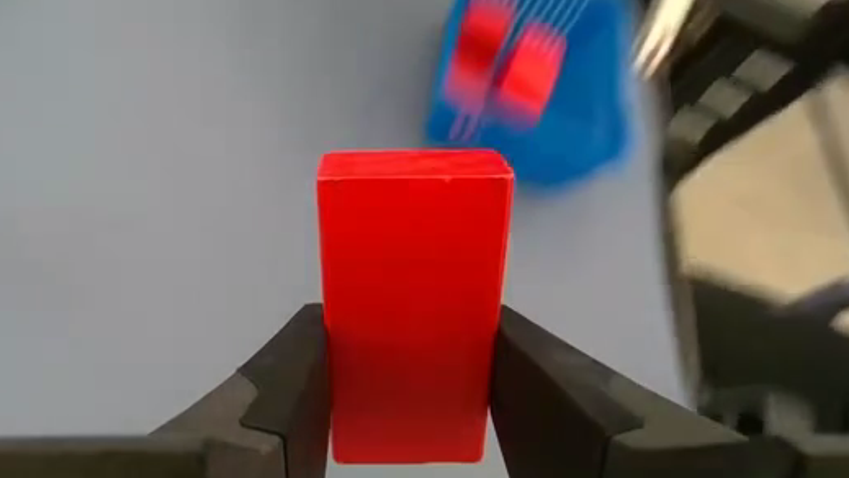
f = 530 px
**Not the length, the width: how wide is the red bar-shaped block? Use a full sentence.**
The span of the red bar-shaped block from edge to edge is 30 millimetres.

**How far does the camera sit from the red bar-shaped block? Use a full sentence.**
The camera's distance to the red bar-shaped block comes out to 90 millimetres.

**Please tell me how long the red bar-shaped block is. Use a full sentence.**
Based on the photo, the length of the red bar-shaped block is estimated at 60 millimetres.

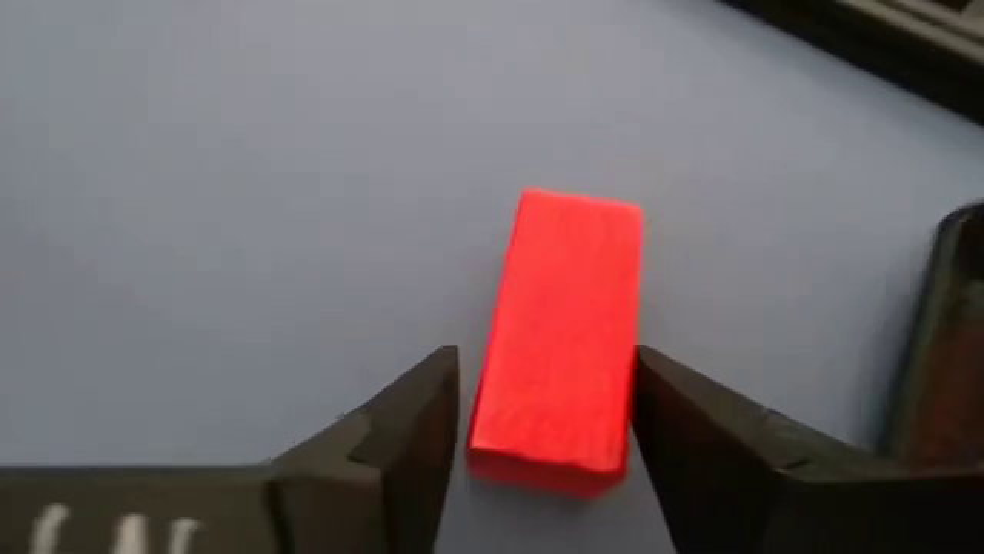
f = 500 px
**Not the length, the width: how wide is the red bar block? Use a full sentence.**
The span of the red bar block from edge to edge is 29 millimetres.

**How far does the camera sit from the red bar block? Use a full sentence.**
The camera's distance to the red bar block comes out to 100 millimetres.

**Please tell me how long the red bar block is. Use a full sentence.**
Based on the photo, the length of the red bar block is estimated at 63 millimetres.

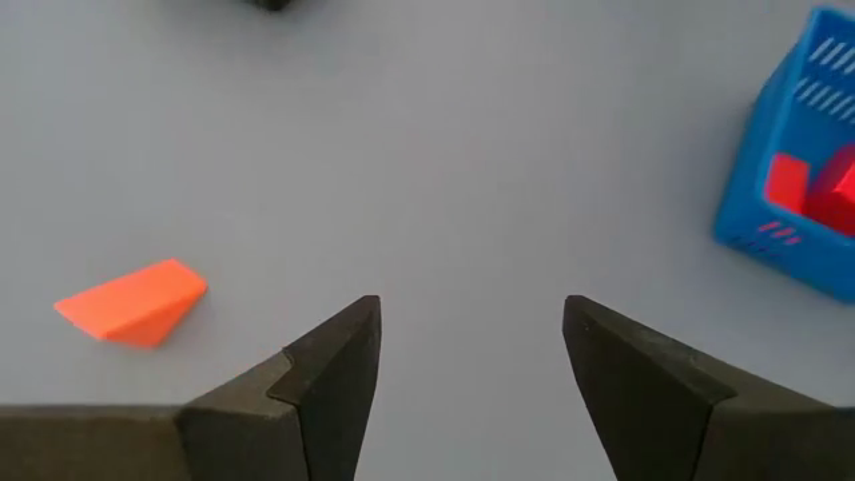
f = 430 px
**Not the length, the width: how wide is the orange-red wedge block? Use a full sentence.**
The span of the orange-red wedge block from edge to edge is 38 millimetres.

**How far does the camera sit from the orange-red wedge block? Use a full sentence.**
The camera's distance to the orange-red wedge block comes out to 204 millimetres.

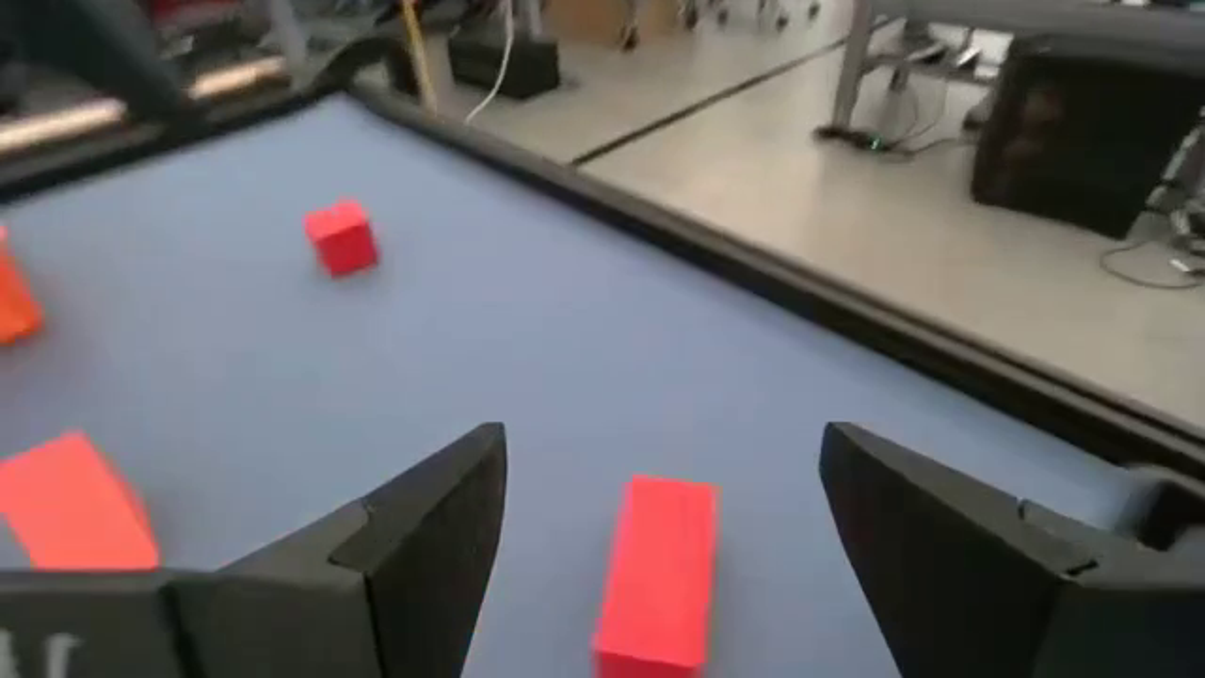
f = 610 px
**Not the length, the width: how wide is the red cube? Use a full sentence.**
The span of the red cube from edge to edge is 33 millimetres.

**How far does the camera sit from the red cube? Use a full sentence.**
The camera's distance to the red cube comes out to 343 millimetres.

